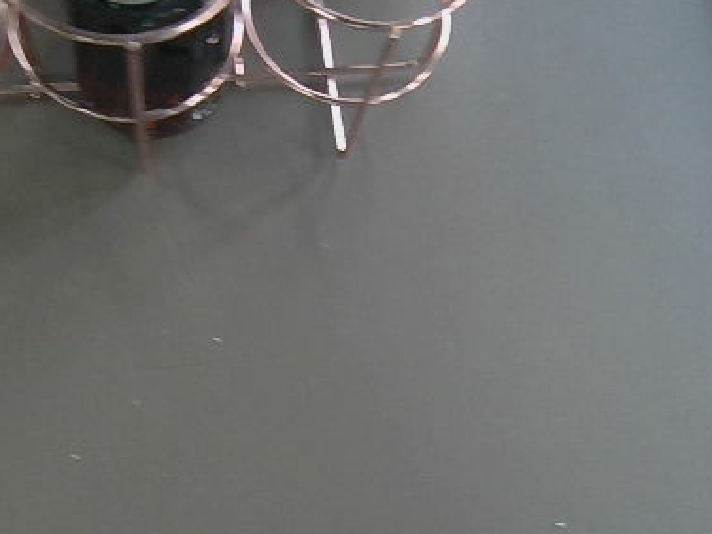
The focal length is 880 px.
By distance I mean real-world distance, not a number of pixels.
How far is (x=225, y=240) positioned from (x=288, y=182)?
3.7 cm

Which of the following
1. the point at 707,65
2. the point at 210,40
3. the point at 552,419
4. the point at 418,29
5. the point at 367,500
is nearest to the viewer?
the point at 210,40

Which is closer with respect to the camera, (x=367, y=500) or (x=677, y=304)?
(x=367, y=500)

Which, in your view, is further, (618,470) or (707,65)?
(707,65)

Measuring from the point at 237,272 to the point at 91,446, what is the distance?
86 mm

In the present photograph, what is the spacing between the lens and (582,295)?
0.396 metres

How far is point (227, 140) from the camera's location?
1.199 ft

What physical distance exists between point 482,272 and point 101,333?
0.161 meters

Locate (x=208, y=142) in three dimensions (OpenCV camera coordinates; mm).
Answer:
(-59, -50, 363)

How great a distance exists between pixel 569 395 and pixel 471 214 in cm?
9.1

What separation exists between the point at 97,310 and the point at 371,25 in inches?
6.76

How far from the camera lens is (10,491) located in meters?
0.308

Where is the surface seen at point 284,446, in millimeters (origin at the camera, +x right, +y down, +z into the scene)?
(-28, 70, 340)

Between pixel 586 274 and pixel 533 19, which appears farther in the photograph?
pixel 533 19

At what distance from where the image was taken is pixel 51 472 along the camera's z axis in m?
0.314

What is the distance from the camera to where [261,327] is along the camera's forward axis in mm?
349

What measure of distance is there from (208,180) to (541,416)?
17.2 centimetres

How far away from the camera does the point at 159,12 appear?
27.8 cm

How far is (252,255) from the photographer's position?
0.356 meters

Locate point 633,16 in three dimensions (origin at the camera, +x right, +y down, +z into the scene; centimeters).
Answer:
(13.9, -12.6, 44.4)

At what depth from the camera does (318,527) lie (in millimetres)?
336

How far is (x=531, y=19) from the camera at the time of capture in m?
0.425

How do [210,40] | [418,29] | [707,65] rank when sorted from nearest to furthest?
[210,40] → [418,29] → [707,65]
